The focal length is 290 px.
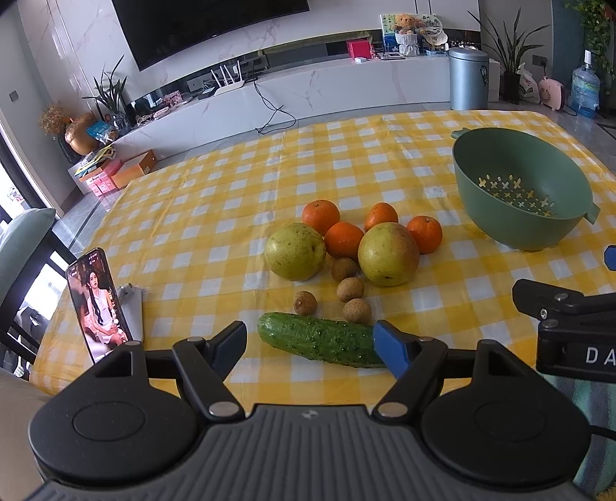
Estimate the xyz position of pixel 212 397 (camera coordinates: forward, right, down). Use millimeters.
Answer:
(64, -25, 36)

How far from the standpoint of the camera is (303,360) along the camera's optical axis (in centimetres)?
26.4

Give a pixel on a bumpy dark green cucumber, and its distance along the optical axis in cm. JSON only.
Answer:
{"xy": [320, 339], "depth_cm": 23.7}

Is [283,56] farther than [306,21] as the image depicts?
Yes

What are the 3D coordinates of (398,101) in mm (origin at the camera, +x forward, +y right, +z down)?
(1579, 571, -991)

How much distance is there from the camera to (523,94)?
140.6cm

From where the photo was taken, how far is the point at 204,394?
6.6 centimetres

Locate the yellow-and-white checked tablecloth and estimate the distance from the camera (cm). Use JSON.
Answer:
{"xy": [200, 216], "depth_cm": 46.4}

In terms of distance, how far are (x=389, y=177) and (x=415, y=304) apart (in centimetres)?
22.7

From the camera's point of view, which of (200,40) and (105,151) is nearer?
(200,40)

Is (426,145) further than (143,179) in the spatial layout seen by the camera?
No

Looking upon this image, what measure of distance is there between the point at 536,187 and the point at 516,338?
0.253 metres

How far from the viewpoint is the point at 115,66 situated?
56.00 inches

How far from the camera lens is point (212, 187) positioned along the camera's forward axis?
0.520 meters

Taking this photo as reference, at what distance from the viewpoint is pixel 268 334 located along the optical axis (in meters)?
0.261

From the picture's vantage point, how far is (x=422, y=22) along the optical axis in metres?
1.296

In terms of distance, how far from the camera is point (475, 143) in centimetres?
33.2

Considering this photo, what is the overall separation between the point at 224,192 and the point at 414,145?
359mm

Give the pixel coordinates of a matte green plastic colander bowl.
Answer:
(477, 181)

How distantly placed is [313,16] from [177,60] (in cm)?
97.9

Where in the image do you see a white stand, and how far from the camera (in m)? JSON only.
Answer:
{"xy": [133, 313], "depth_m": 0.342}
